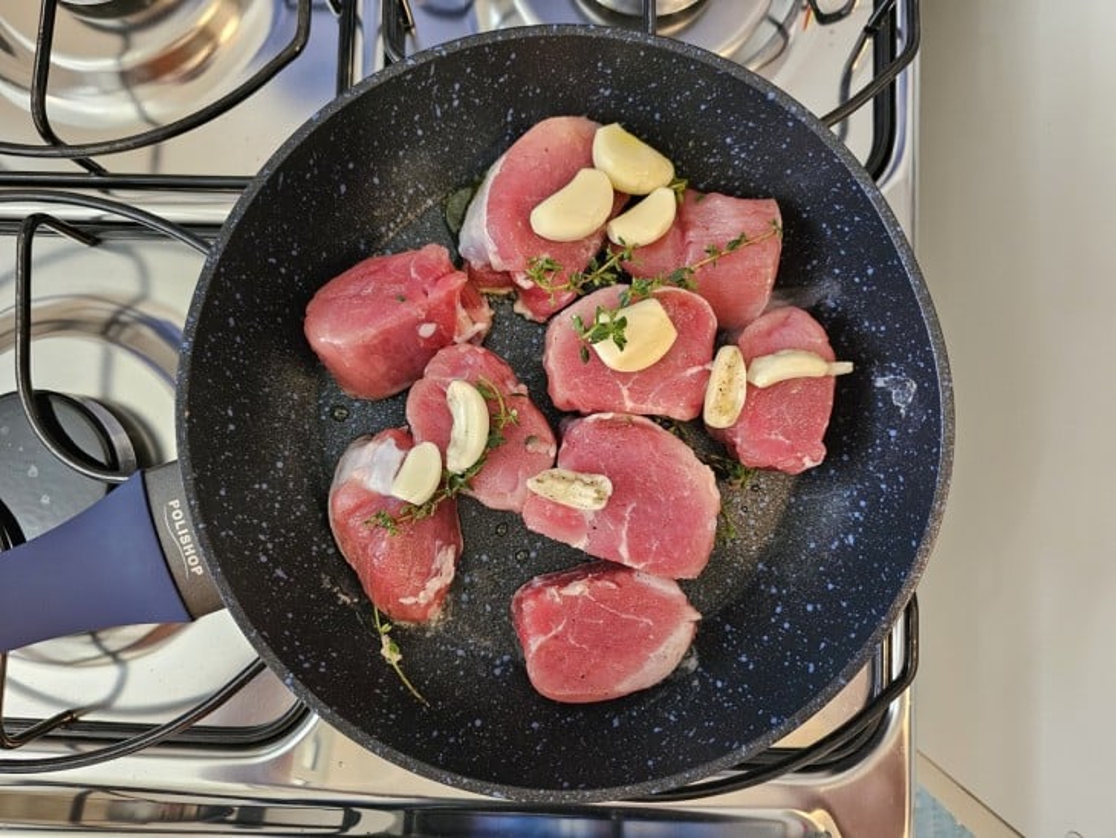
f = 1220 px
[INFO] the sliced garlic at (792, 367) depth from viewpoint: 17.0 inches
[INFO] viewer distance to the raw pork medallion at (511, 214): 17.3 inches
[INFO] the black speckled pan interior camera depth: 18.3 inches
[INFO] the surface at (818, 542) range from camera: 18.1 inches
